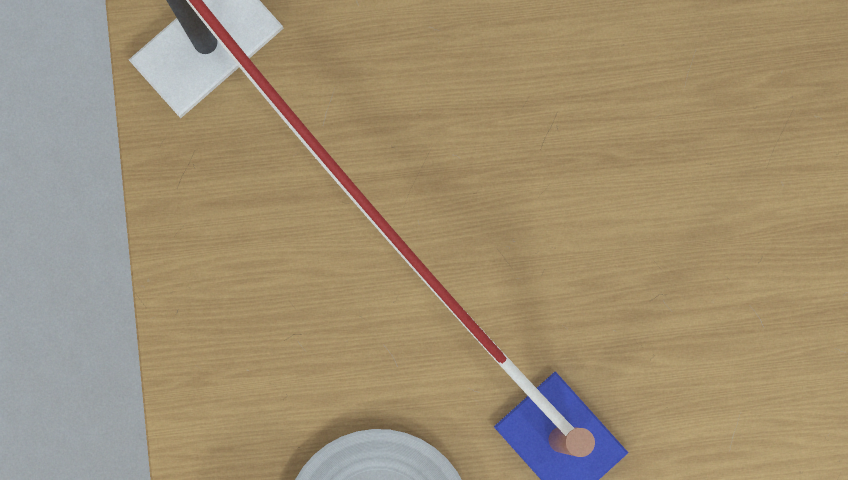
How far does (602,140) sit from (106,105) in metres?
1.121

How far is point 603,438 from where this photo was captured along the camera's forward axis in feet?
5.411

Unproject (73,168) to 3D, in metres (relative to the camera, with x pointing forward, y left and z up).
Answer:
(2.620, 0.489, 0.100)

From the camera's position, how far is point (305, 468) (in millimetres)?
1642

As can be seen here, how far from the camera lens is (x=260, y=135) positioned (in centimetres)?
168.9

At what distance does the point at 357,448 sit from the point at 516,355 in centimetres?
16.4

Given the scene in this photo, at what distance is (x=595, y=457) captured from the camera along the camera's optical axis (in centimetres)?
164.8

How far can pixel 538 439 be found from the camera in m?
1.649

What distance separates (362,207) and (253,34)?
0.889 ft

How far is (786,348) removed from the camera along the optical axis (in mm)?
1672

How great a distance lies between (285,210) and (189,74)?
0.488 ft

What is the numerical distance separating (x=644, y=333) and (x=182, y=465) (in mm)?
427

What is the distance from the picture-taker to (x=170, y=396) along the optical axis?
166.6 cm

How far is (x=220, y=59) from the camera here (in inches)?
66.15

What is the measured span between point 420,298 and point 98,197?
104.9cm

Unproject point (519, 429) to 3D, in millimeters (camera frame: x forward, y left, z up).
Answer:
(1650, -84, -167)

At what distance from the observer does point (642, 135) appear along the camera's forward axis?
1.690 m

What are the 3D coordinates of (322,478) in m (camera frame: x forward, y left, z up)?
(1.648, 0.089, -0.209)
